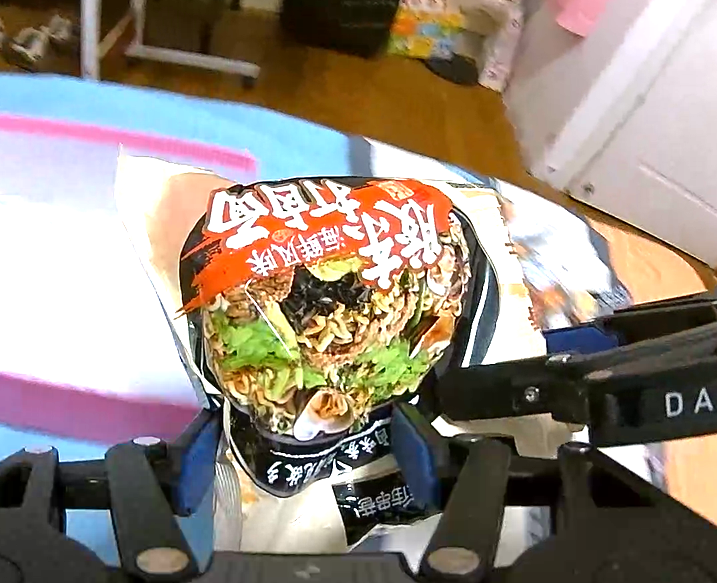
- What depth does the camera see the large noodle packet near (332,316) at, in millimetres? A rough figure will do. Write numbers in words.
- one hundred forty-four millimetres
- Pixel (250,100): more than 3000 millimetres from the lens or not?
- no
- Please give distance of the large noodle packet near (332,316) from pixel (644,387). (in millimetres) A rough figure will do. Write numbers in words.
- eighty-nine millimetres
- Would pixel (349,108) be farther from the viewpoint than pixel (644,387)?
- yes
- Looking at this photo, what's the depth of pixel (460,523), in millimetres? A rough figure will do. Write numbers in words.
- seventy-two millimetres
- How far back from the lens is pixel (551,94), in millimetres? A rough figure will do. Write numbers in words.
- one thousand four hundred millimetres
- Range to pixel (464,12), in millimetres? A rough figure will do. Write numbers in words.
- one thousand five hundred ninety-three millimetres
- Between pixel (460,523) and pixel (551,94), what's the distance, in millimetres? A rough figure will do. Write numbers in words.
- one thousand five hundred ninety-six millimetres
